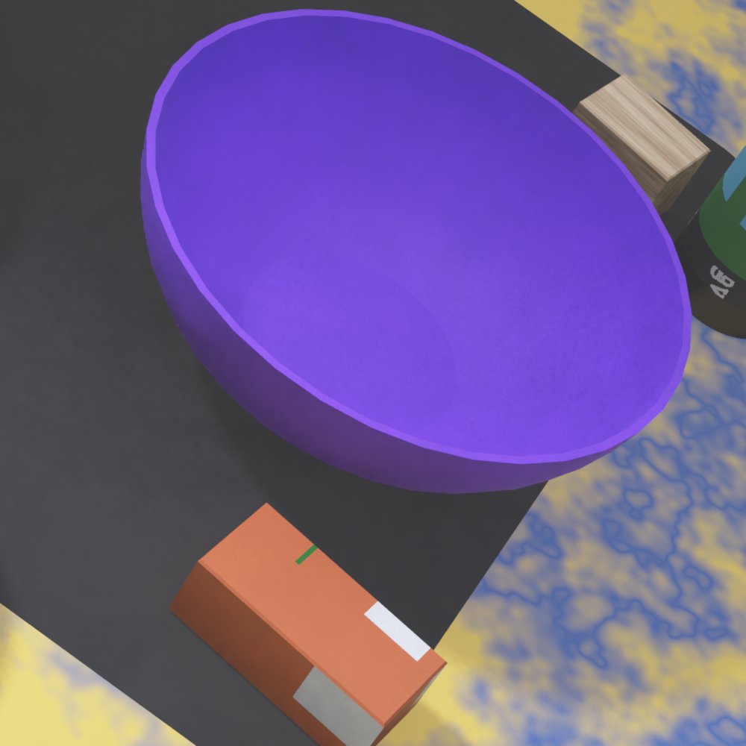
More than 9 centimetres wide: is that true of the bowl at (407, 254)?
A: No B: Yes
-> B
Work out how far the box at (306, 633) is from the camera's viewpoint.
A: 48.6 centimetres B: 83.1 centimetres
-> B
